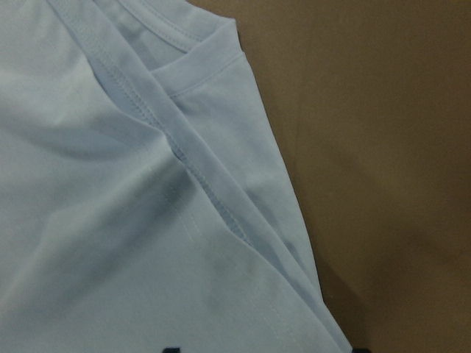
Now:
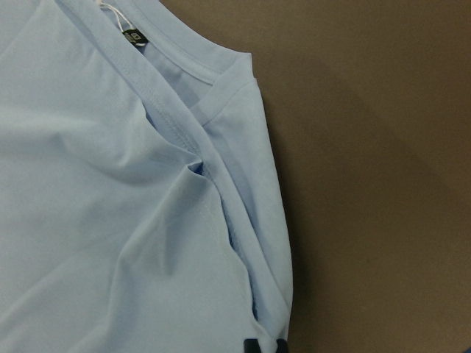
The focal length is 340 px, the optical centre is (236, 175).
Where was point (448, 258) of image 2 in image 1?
out of view
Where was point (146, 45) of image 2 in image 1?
out of view
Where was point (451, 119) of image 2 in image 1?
out of view
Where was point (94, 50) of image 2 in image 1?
out of view
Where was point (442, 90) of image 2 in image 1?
out of view
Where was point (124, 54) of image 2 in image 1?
out of view
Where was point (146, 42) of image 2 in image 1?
out of view
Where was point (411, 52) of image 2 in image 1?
out of view
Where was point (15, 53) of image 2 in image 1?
out of view
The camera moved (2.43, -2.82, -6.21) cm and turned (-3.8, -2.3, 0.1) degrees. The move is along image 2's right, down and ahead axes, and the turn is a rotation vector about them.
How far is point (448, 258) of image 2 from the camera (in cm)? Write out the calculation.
In image 1: out of view, so can't triangulate
Depth ≈ 20.7 cm
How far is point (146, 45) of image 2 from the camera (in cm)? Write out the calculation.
In image 1: out of view, so can't triangulate
Depth ≈ 24.9 cm
